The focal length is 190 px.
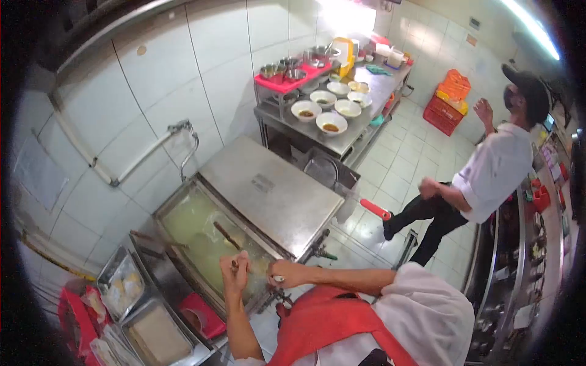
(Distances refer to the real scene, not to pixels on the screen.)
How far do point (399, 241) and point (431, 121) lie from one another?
2.099 meters

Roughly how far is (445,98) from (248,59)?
2.649 metres

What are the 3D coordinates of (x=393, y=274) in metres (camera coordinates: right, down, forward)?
(0.233, 0.235, 0.367)

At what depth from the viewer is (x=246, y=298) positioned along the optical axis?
59.8cm

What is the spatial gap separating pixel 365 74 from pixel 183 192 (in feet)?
5.147

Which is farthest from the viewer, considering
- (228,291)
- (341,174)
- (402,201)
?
(402,201)

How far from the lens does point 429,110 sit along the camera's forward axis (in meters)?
2.292

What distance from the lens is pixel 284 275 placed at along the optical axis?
0.437m

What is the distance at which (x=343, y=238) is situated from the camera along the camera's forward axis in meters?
1.502

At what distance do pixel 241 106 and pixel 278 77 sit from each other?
271 mm

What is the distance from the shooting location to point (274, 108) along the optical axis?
39.63 inches

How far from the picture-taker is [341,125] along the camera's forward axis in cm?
93.5

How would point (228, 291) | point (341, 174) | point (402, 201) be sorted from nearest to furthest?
1. point (228, 291)
2. point (341, 174)
3. point (402, 201)

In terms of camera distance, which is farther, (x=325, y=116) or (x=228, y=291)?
(x=325, y=116)

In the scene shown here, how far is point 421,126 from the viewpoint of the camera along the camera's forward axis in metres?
2.250

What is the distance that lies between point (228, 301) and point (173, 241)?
0.483 meters

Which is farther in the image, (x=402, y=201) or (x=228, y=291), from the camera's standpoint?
(x=402, y=201)

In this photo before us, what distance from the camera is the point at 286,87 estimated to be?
915 millimetres

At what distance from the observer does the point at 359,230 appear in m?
1.523

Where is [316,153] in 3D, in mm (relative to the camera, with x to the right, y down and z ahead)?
(94, -120, 928)

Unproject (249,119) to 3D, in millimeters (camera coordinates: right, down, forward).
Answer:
(-293, -358, 1084)

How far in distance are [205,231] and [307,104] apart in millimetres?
842
